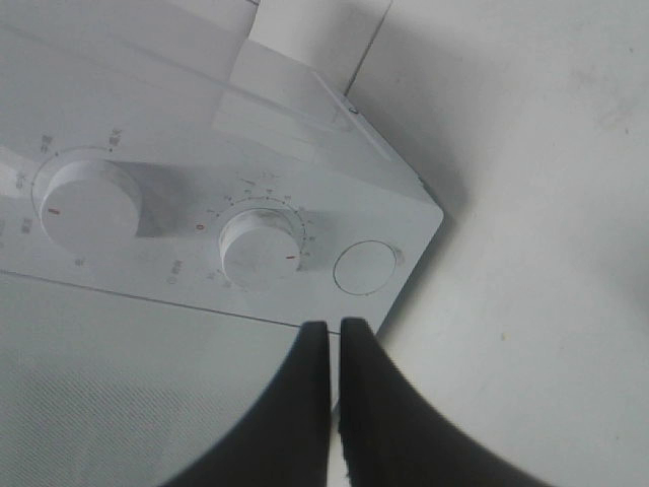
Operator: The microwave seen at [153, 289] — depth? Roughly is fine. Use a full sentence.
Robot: The depth of the microwave seen at [153, 289] is 25 cm.
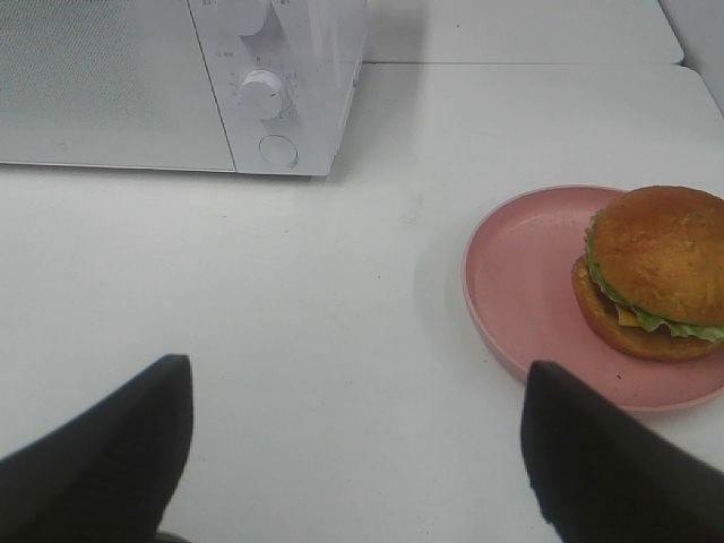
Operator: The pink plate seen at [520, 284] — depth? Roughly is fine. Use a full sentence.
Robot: The depth of the pink plate seen at [520, 284] is 44 cm.
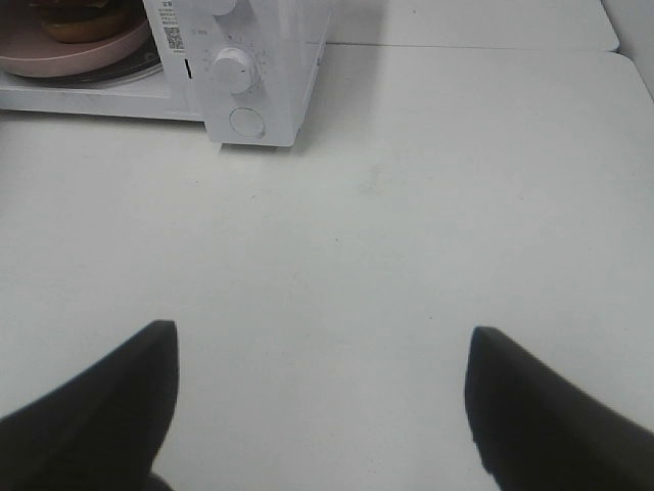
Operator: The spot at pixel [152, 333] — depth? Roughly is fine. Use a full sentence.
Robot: The depth of the spot at pixel [152, 333] is 10 cm.
